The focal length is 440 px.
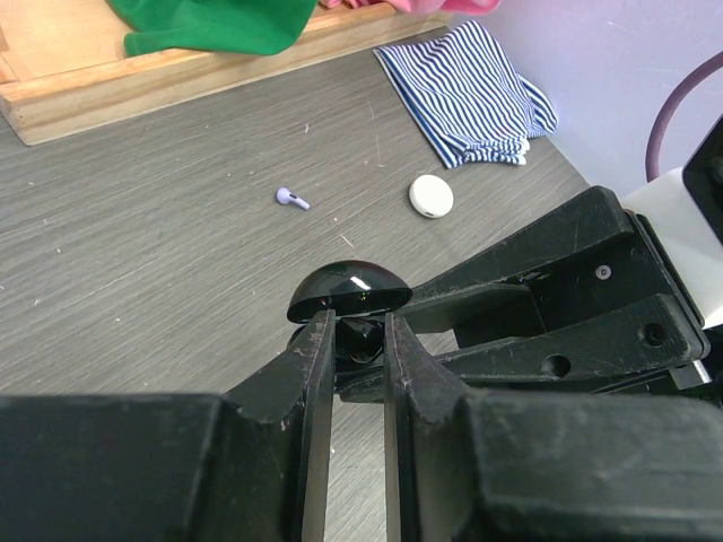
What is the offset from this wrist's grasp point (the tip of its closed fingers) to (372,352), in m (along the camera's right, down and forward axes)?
(0.006, 0.012, 0.011)

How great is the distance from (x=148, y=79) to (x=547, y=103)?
1.838 feet

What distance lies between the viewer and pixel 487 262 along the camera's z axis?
7.01 inches

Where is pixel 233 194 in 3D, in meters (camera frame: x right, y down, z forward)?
(-0.117, -0.071, 0.403)

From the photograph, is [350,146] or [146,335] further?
[350,146]

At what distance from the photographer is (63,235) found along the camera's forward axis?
334 millimetres

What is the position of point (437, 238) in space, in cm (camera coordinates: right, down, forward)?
(8.0, -3.6, 46.9)

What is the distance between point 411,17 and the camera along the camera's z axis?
56.9 cm

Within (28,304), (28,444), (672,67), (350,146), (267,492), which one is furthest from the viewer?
(672,67)

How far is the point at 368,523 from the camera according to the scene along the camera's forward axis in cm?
32.6

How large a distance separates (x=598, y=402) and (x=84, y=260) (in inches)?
14.81

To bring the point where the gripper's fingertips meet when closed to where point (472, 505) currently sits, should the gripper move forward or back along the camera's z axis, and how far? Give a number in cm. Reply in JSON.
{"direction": "back", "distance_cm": 11.1}

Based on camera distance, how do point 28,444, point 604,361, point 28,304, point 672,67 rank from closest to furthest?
point 28,444, point 604,361, point 28,304, point 672,67

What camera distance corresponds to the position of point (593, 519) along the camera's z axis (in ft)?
0.10

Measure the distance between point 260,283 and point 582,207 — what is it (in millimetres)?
271

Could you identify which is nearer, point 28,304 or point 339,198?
point 28,304

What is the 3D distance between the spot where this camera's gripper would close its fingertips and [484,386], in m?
0.06

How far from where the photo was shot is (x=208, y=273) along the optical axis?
36.3 centimetres

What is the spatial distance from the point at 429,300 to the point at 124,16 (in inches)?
17.84

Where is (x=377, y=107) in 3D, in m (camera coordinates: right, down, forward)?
(0.019, -0.196, 0.524)

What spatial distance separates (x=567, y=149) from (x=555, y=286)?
23.32 inches

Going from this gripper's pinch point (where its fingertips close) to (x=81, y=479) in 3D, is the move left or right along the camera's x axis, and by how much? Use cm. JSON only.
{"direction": "left", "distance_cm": 1.7}

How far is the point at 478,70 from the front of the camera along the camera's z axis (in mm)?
595

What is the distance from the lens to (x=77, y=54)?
402 mm

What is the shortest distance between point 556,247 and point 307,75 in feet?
1.38

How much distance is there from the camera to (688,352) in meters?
0.14

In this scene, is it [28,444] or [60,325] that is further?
[60,325]
